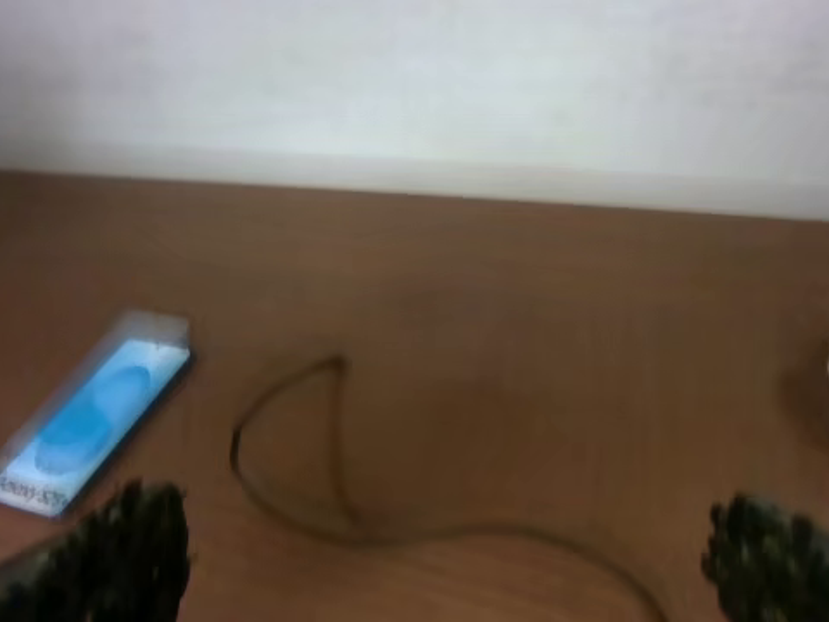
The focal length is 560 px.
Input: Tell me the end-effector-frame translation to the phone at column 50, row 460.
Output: You'd move 11.6in to the left, 7.6in down and 9.6in forward.
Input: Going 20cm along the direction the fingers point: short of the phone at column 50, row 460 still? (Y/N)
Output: Y
